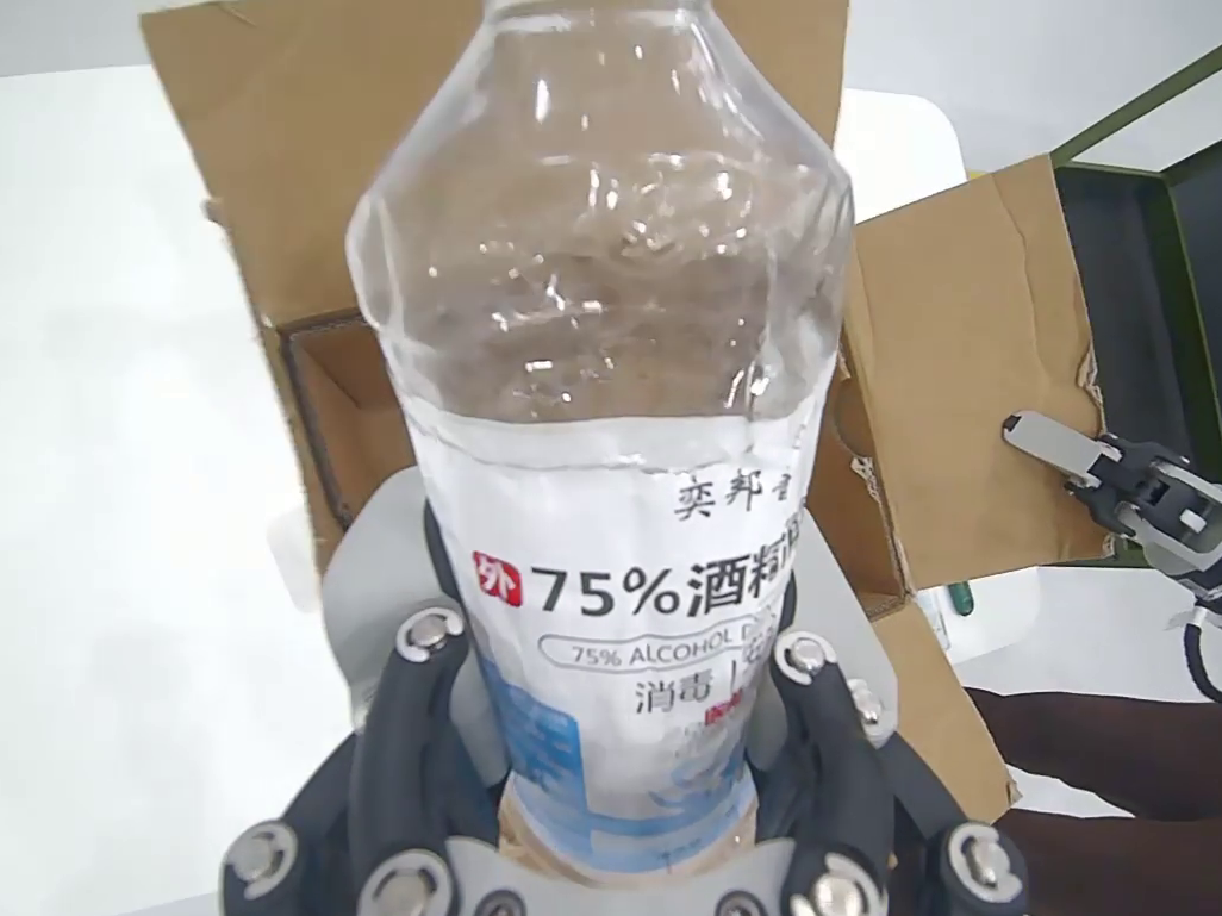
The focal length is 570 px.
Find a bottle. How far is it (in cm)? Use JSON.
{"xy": [602, 248], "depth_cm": 6.2}
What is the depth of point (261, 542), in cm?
40.0
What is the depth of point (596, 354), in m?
0.066
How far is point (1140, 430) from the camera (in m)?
1.021
